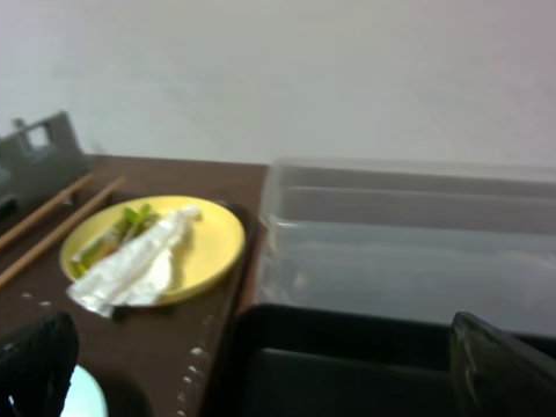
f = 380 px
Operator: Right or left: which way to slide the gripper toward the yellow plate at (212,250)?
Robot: left
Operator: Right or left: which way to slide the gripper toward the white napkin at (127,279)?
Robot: left
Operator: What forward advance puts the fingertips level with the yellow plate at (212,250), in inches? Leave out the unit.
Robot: 10.8
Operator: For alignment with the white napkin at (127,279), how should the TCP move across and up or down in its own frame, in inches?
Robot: left: 4.5 and down: 4.8
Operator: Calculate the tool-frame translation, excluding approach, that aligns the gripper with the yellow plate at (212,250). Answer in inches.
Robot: left: 2.0 and down: 5.5
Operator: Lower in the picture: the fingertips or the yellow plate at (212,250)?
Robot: the fingertips
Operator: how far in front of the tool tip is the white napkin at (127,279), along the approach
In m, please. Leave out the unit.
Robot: 0.198
